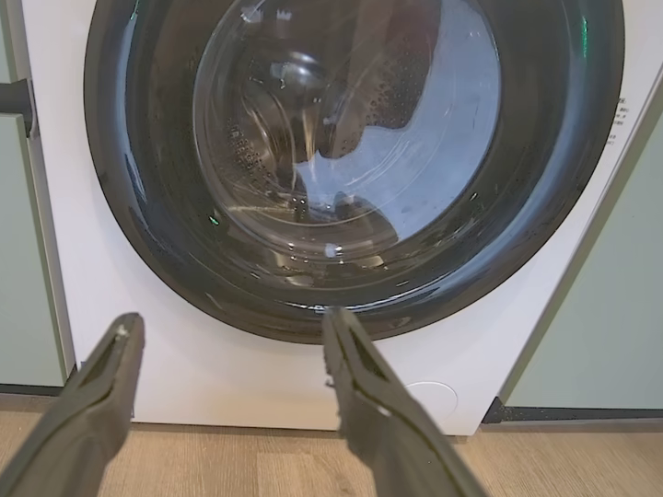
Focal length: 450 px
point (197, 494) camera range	0.561 m
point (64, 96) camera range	0.378 m
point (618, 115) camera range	0.487 m
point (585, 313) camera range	0.646 m
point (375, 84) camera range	0.453 m
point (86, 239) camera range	0.449 m
